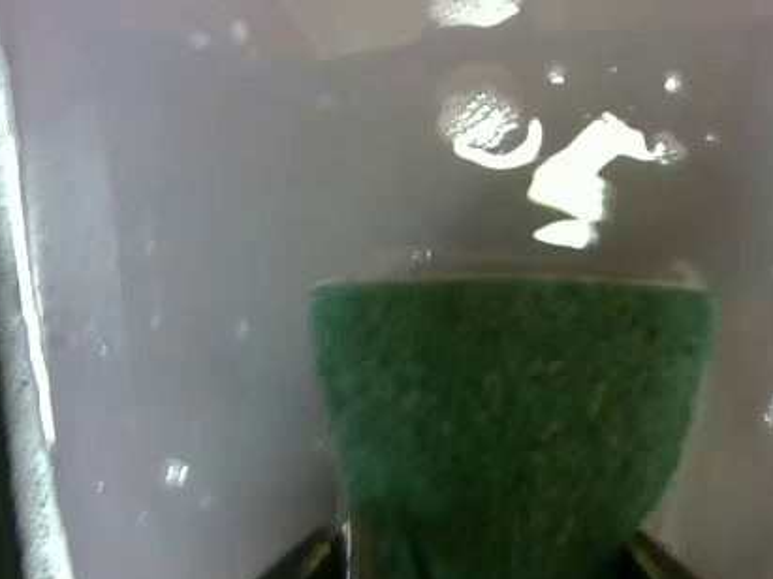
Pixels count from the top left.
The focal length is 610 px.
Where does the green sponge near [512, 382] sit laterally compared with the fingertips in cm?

right by 0.5

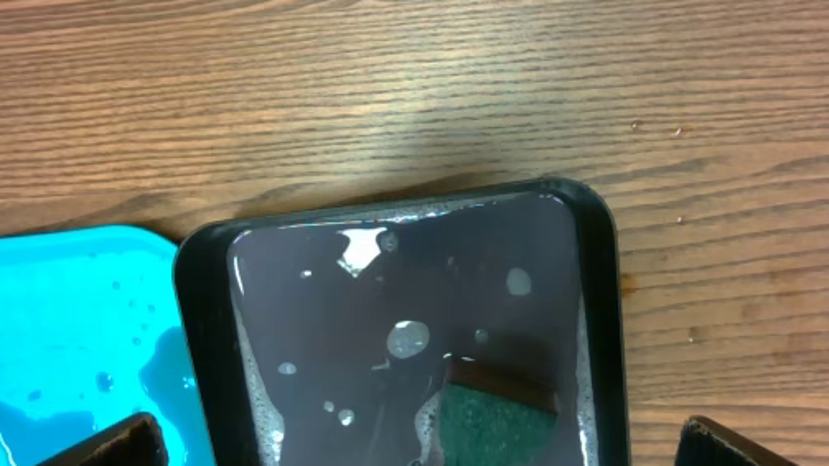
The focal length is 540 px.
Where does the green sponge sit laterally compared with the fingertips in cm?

right by 3.5

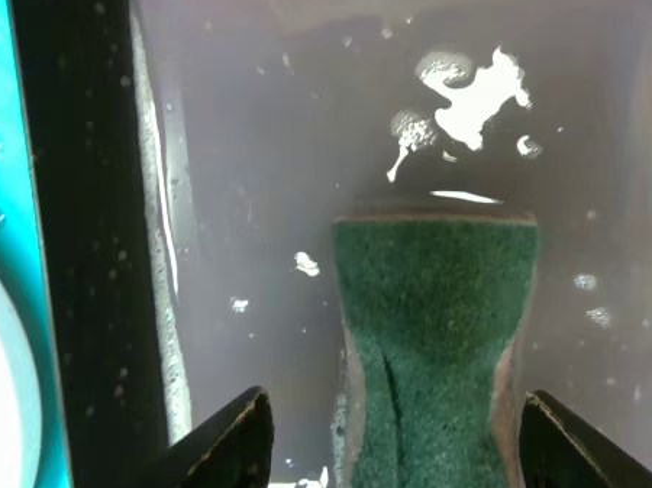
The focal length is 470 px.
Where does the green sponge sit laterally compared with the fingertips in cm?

right by 1.0

